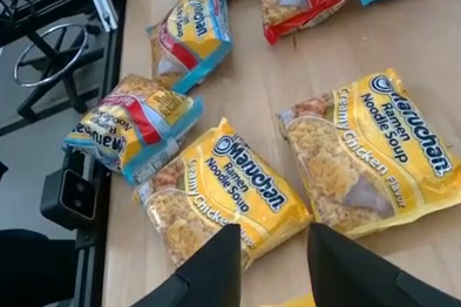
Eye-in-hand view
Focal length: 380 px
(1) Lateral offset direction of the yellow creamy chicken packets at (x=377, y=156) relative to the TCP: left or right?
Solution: Right
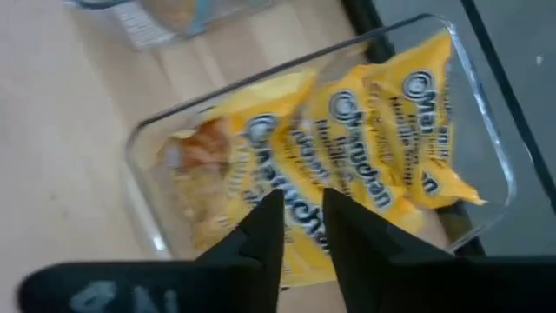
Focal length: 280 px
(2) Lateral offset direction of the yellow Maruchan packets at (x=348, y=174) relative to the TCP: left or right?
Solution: Right
